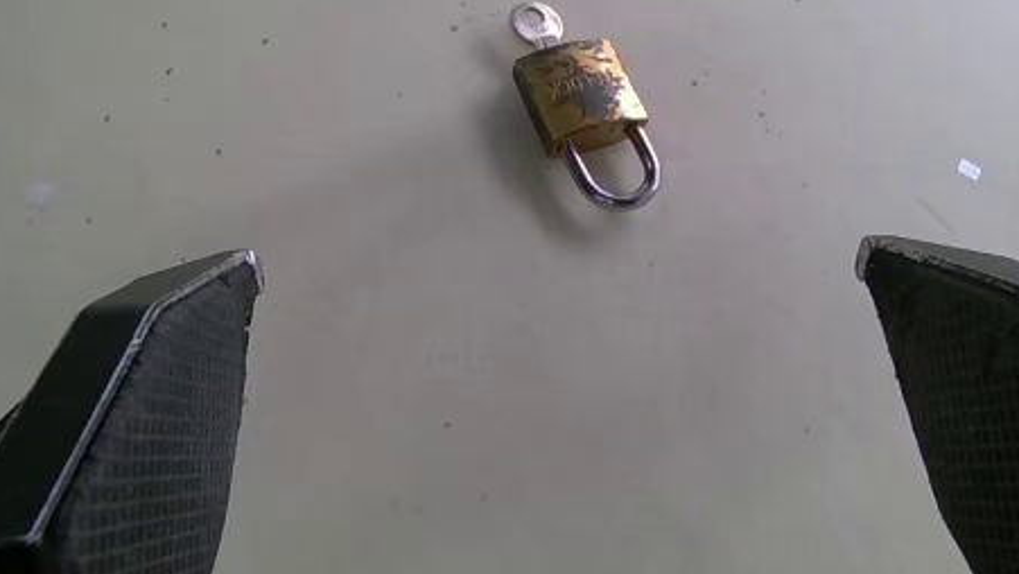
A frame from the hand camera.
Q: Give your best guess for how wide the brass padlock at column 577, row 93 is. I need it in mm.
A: Just about 21 mm.
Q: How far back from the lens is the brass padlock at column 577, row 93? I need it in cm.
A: 18.2 cm or so.
